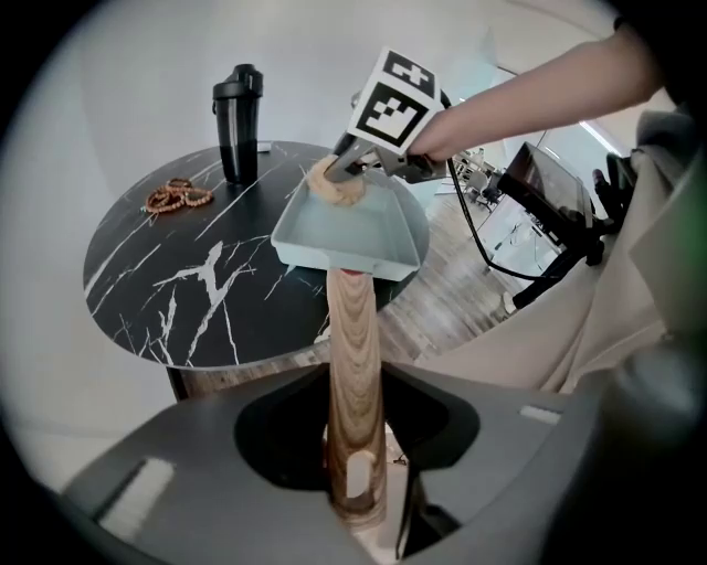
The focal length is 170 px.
Q1. I want to know how far the pan near [351, 234] is from the camera. Roughly is fine. Write numbers in words.
A1. two hundred forty millimetres

Q2. Estimate, in the real 3D scene, the distance from the pan near [351, 234] to the spot at pixel [375, 422]. Roughly is fine. Write numbers in words.
A2. two hundred twenty-two millimetres

Q3. depth of the spot at pixel [326, 167]
Roughly is fine. Write numbers in words.
A3. two hundred thirty-one millimetres

Q4. Compute the depth difference, the spot at pixel [231, 247] minus the spot at pixel [344, 289]. Roughly is fine. Write numbers in words.
A4. fifty-three millimetres

Q5. What's farther from the viewpoint: the spot at pixel [375, 422] or the spot at pixel [232, 342]?
A5. the spot at pixel [232, 342]

Q6. I'd like the distance from the camera to the spot at pixel [255, 217]. Roughly is fine. Write numbers in words.
A6. two hundred seventeen millimetres

Q7. Please report the distance between the lens and the spot at pixel [456, 270]. Roughly is fine. Write numbers in words.
A7. one thousand five hundred three millimetres

Q8. How long would a straight line from the spot at pixel [255, 217] to the spot at pixel [344, 289] be? Roughly is fine. Write numbers in words.
A8. one hundred ninety-three millimetres

